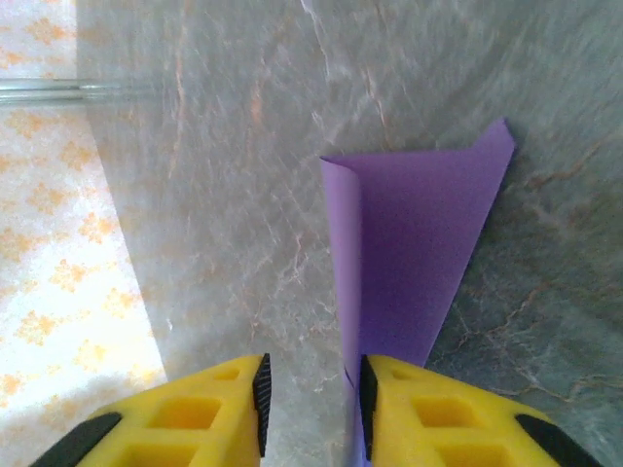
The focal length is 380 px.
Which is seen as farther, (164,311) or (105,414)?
(164,311)

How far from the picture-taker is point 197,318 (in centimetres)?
39.0

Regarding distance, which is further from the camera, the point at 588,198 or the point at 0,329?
the point at 0,329

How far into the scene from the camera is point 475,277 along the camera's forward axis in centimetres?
11.8

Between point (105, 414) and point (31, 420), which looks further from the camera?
point (31, 420)

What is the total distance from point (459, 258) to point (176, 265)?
347 mm

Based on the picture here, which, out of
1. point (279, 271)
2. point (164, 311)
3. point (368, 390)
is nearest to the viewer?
point (368, 390)

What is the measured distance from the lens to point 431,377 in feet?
0.25

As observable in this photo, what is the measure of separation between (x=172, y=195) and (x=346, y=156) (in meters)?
0.25

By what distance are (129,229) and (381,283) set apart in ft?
1.74

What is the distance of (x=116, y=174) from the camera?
568mm

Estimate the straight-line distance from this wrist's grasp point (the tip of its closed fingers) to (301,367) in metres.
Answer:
0.14

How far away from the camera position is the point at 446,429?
6.1 cm

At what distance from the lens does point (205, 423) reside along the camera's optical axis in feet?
0.24

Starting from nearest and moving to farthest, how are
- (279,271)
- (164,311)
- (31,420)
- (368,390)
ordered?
(368,390)
(279,271)
(164,311)
(31,420)

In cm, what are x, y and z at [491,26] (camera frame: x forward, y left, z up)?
(9.7, -4.5, 5.3)

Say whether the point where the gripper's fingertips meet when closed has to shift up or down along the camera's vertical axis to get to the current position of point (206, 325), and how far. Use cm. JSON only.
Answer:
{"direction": "down", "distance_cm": 5.7}

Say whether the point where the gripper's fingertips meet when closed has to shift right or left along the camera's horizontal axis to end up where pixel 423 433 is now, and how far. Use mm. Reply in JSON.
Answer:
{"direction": "right", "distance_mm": 17}

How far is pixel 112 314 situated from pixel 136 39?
0.50 m

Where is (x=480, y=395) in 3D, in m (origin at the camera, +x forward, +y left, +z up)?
(0.070, -0.031, -0.031)

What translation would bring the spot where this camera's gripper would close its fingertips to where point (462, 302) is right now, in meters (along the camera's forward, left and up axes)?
(0.031, -0.048, 0.012)

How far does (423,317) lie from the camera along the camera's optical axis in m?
0.14

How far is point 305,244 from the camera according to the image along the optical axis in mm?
192

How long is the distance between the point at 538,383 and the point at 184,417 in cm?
9.8

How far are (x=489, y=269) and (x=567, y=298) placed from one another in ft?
0.07

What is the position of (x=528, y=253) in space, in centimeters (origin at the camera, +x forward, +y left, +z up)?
(10.3, -5.8, -0.6)

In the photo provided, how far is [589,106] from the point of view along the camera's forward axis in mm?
85
